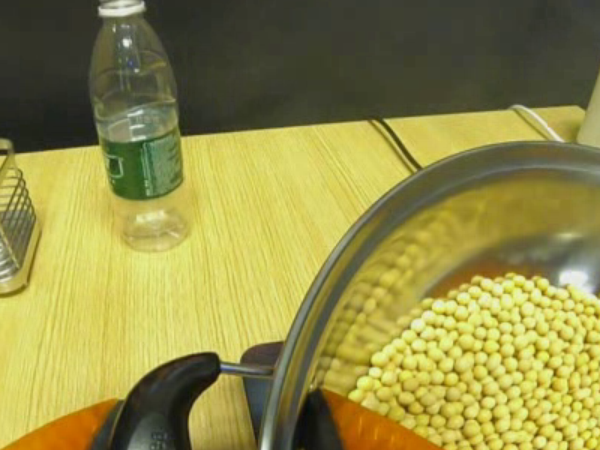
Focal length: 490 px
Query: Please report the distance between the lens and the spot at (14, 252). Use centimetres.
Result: 32.1
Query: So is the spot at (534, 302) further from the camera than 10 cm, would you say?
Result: Yes
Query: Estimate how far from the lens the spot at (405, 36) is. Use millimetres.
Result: 599
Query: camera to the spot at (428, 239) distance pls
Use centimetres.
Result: 20.9
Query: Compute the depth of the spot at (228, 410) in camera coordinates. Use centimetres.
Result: 27.8
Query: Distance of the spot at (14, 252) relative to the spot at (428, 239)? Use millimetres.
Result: 296
